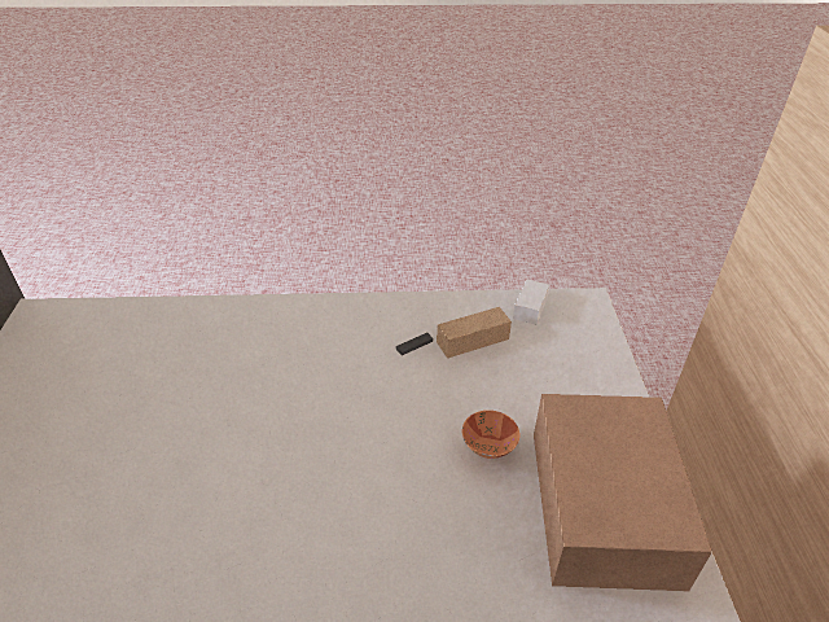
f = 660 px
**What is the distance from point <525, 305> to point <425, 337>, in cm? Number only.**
20

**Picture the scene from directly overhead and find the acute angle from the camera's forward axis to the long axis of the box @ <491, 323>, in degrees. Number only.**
66

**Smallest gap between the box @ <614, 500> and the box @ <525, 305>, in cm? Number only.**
26

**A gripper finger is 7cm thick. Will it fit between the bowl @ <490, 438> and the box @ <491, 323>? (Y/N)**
Y.

